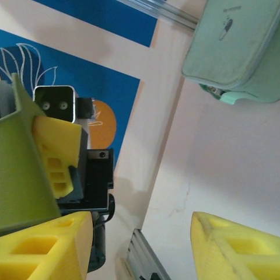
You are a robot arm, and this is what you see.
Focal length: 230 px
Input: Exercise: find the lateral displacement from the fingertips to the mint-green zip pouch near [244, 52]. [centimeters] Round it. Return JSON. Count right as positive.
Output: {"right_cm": 16}
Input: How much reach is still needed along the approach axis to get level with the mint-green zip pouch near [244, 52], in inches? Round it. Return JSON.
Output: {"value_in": 12}
